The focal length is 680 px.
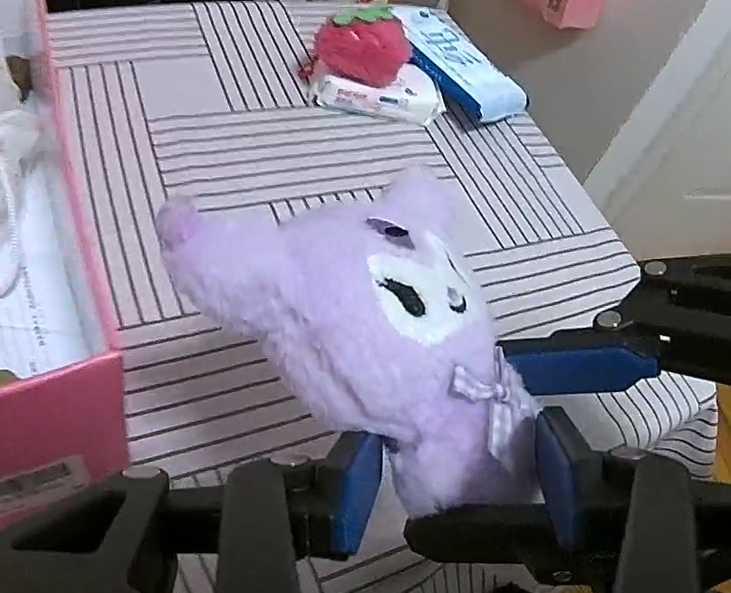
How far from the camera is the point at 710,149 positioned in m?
1.09

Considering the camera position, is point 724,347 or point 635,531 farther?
point 724,347

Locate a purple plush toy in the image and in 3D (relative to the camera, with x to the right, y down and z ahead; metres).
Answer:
(353, 328), at (-0.003, 0.007, 0.145)

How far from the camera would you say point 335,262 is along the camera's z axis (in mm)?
151

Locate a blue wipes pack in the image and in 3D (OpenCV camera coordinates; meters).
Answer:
(466, 64), at (0.068, -0.162, 0.448)

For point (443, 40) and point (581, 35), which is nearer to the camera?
point (443, 40)

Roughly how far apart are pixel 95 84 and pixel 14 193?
0.413 feet

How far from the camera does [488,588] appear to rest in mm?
267

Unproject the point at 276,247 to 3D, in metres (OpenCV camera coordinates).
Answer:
(-0.020, -0.011, 0.150)

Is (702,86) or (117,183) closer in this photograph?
(117,183)

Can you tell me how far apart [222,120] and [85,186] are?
0.09 m

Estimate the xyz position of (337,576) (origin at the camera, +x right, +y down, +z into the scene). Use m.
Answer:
(-0.013, 0.111, 0.254)

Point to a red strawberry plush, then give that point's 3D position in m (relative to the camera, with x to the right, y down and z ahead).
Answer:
(359,43), at (-0.006, -0.151, 0.385)

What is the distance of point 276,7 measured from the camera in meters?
0.47

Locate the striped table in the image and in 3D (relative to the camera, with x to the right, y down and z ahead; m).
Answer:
(264, 138), at (-0.060, -0.091, 0.386)

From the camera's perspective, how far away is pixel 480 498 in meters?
0.15

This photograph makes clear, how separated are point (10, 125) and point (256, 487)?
24.3cm

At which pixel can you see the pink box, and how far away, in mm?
[74, 220], 198 mm

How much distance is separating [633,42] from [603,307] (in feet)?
2.30

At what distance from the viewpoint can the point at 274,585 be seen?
0.07 metres

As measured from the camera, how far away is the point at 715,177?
1183mm

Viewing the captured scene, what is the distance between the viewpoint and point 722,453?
3.875 ft
